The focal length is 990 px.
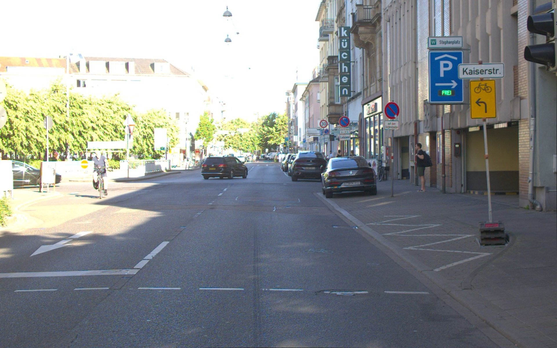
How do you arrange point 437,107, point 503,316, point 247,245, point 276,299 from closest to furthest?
point 503,316 < point 276,299 < point 247,245 < point 437,107

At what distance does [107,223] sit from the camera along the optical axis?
2257 centimetres

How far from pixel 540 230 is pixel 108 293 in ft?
31.1

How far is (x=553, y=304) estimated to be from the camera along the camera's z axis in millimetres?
10017

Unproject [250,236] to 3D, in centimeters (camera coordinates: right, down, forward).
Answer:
(-49, 123, 1872)

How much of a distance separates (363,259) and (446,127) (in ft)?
71.1

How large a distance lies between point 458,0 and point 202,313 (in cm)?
2550

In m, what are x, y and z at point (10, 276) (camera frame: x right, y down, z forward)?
(-3.46, 1.36, 12.90)

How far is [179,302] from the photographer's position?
405 inches

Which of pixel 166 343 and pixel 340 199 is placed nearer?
pixel 166 343

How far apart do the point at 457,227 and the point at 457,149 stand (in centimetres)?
1435

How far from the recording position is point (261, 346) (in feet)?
26.5

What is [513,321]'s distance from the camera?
944 cm

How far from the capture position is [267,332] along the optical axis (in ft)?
28.5

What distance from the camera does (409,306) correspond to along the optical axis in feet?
33.8

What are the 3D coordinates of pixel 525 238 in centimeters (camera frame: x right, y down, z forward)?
(392, 106, 1564)

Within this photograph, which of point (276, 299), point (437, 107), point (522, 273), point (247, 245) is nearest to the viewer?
point (276, 299)

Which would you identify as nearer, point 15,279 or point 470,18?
point 15,279

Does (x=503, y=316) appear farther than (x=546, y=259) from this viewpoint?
No

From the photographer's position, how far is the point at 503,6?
26732 mm

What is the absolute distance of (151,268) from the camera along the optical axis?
1330 centimetres

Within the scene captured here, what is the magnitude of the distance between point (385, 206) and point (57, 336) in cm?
2065

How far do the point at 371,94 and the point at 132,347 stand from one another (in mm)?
54569
